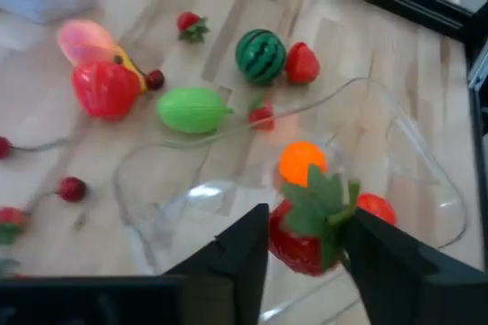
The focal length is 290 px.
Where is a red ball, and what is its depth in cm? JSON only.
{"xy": [154, 78], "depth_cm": 32.6}
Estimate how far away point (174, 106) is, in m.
0.290
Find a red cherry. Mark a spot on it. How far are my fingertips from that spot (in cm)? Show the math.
Where the fingertips would meet: pixel (307, 216), depth ≈ 11.0 cm
Red cherry: pixel (72, 190), depth ≈ 25.9 cm
Ahead = object depth - fingertip depth = 25.9 - 11.0 = 14.9 cm
Right of the fingertips ≈ -19.6 cm
Down from the fingertips ≈ 0.3 cm
Straight-line distance = √(ahead² + right² + down²) = √(14.9² + (-19.6)² + 0.3²) = 24.6 cm
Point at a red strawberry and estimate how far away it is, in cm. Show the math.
Position in the image: (303, 66)
Edge pixels: (302, 42), (302, 83)
Size in pixels = 83 - 42 = 41 px
Physical size ≈ 5.0 cm
Depth = focal length × physical size / size in pixels = 290 × 5.0 / 41 = 35.4 cm
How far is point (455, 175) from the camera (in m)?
0.410
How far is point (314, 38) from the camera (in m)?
0.442
